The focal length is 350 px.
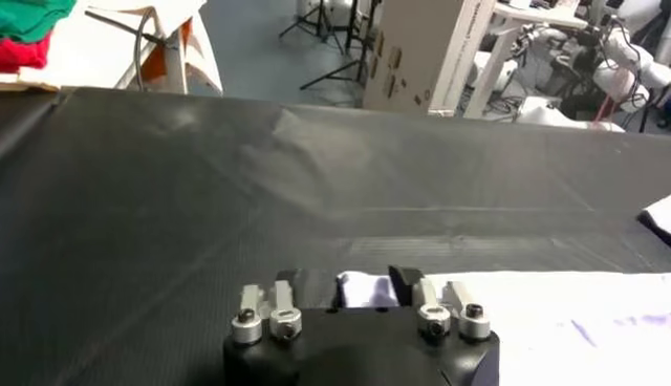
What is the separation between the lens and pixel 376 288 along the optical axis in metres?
0.247

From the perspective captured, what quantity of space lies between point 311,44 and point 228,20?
0.798 metres

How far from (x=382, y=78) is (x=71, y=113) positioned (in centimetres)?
148.9

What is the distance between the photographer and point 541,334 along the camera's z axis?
0.727ft

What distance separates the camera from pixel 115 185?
0.860ft

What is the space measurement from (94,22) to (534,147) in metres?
0.625

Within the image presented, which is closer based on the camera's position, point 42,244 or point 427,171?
point 42,244

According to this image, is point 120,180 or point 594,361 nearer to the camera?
point 594,361

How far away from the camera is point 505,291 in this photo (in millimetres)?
245

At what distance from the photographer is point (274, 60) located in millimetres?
2520

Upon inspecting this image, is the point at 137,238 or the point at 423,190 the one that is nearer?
the point at 137,238

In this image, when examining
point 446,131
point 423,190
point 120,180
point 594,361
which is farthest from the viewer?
point 446,131

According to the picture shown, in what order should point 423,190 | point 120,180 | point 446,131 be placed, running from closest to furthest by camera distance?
point 120,180 < point 423,190 < point 446,131

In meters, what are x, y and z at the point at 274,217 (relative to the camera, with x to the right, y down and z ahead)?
(-0.047, 0.018, 0.264)

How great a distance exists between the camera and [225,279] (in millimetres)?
218

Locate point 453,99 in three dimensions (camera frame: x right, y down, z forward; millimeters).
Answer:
(418, -336, 1220)

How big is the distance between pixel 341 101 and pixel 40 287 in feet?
6.943

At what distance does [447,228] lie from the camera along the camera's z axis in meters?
0.286

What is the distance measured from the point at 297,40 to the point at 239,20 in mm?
611

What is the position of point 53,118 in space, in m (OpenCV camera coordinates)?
(-0.256, -0.069, 0.310)

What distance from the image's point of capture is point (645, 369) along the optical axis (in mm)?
215

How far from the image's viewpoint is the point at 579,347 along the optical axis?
0.218m

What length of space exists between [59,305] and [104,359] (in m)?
0.045
